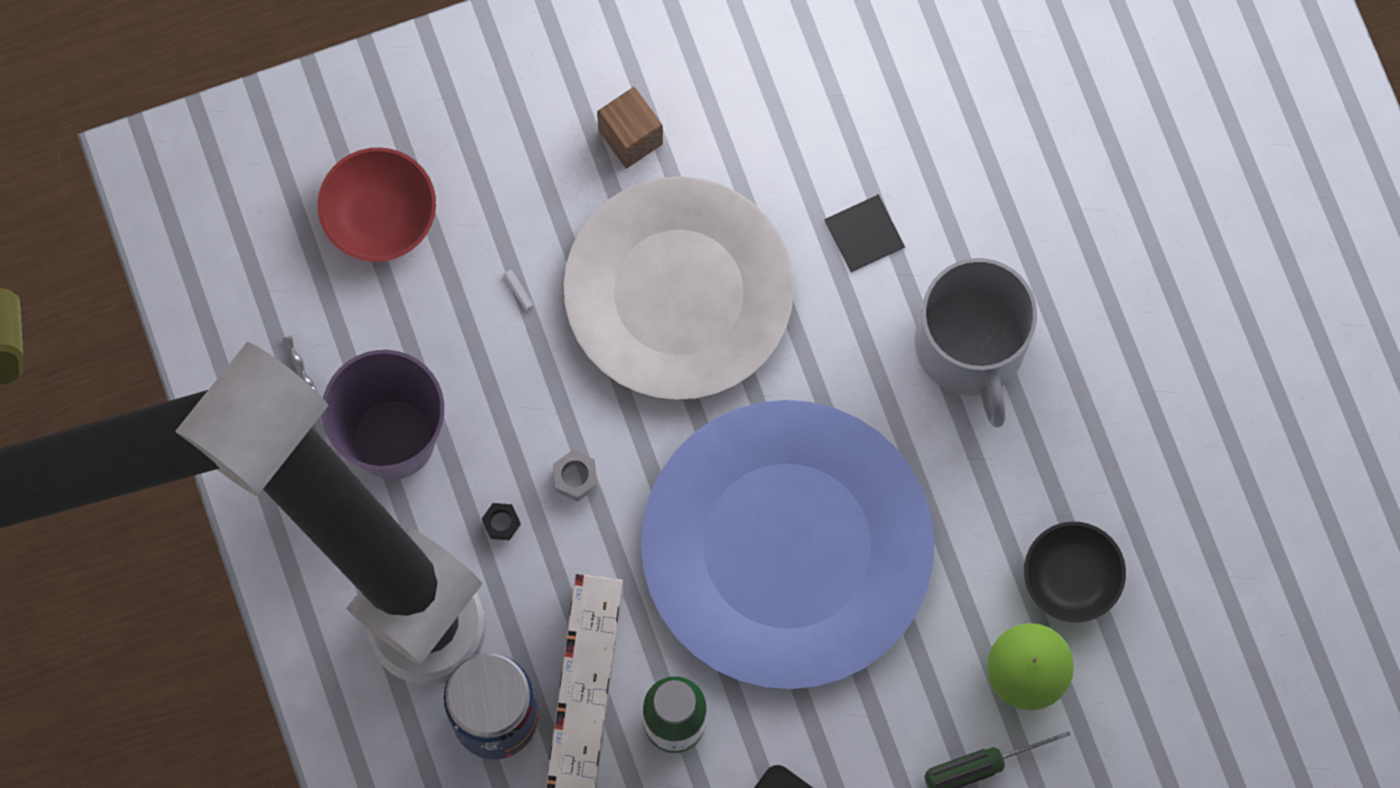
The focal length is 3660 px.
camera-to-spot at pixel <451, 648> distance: 2.74 m
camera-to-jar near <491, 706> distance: 2.64 m
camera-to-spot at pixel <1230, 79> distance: 2.88 m
